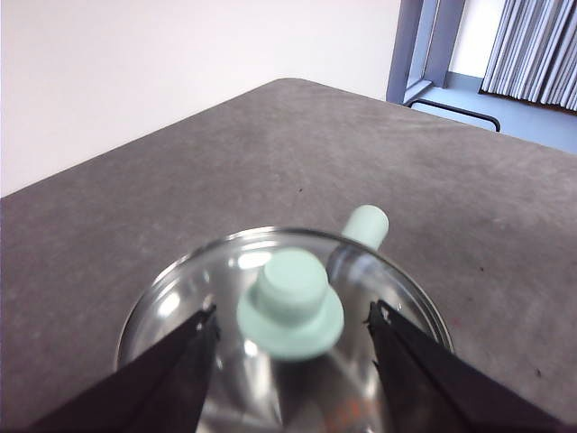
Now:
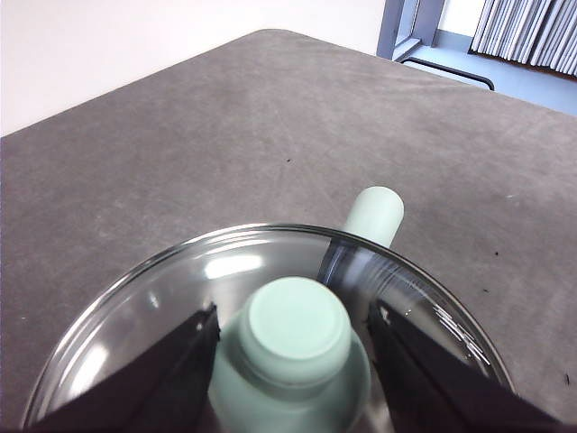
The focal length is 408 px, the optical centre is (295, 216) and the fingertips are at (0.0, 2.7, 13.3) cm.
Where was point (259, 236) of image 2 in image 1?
[272, 238]
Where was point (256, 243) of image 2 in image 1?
[270, 244]
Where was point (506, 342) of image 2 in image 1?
[486, 342]
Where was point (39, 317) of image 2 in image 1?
[93, 317]
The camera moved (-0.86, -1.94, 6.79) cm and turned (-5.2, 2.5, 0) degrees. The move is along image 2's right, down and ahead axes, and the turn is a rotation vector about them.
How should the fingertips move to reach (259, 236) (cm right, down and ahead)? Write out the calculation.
Same point in image 1: (272, 238)
Lens distortion: small
Without the rotation = (272, 238) rotated by (5.2, -2.5, 0) degrees = (254, 201)
Shift in y = 201 - 236 = -35 px
Pixels from centre = 201 - 216 = -15 px
Depth = (focal length · move down - pixels from centre · move ahead) / shift = (408 · (-1.94) - (-15) · 6.79) / (-35) = (-791.52 - (-101.85)) / (-35) = -689.67 / (-35) = 19.7 cm
Right of the camera = (x - centre x) · depth / focal length = (259 - 295) · 19.7 / 408 = -1.7 cm
Down from the camera = (y - centre y) · depth / focal length = (236 - 216) · 19.7 / 408 = 1.0 cm
Offset = (right, down, depth) - fingertips = (-1.7, 1.0, 19.7) - (0.0, 2.7, 13.3) = (-1.7, -1.7, 6.4) cm
Would the fingertips close on that exact spot? no
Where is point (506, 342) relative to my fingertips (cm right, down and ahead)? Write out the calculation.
Same point in image 1: (486, 342)
Lens distortion: small
Without the rotation = (486, 342) rotated by (5.2, -2.5, 0) degrees = (461, 300)
Shift in x = 461 - 506 = -45 px
Pixels from centre = 461 - 295 = 166 px
Depth = (focal length · move right - pixels from centre · move ahead) / shift = (408 · (-0.86) - 166 · 6.79) / (-45) = (-350.88 - 1127.14) / (-45) = -1478.02 / (-45) = 32.8 cm
Right of the camera ≈ 16.7 cm
Down from the camera ≈ 10.0 cm
Offset = (right, down, depth) - fingertips = (16.7, 10.0, 32.8) - (0.0, 2.7, 13.3) = (16.7, 7.3, 19.5) cm
Would the fingertips close on that exact spot? no
